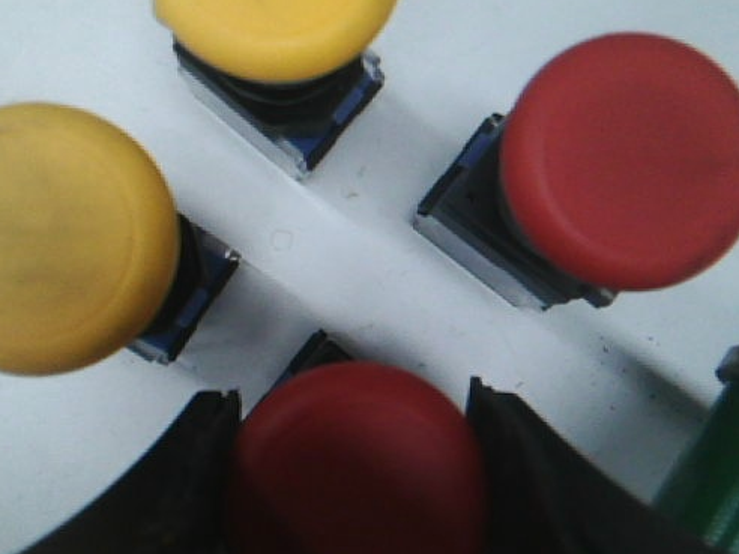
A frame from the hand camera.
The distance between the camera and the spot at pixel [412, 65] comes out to 18 cm.
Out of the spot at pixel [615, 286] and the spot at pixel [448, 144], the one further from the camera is the spot at pixel [448, 144].
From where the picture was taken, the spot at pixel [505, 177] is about 11 cm away.
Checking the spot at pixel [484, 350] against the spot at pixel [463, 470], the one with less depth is the spot at pixel [463, 470].
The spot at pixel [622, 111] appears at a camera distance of 11 cm.
